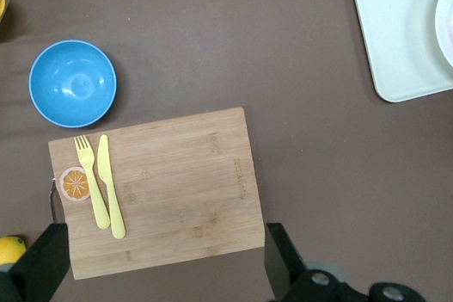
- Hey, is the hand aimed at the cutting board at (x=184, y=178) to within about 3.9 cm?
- No.
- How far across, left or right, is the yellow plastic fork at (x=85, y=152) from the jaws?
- Left 16.0 cm.
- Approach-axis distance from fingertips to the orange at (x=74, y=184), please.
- 37.6 cm.
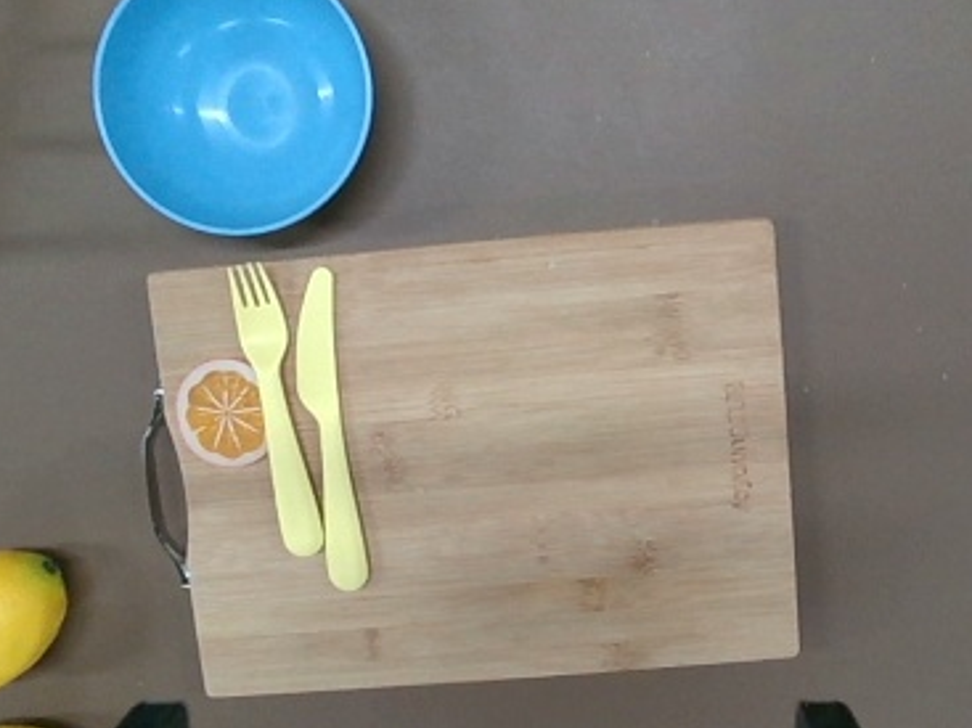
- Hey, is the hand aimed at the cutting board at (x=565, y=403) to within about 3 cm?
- Yes.
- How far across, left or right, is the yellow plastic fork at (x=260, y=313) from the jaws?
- Left 14.6 cm.
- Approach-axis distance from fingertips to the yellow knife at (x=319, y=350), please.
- 37.8 cm.
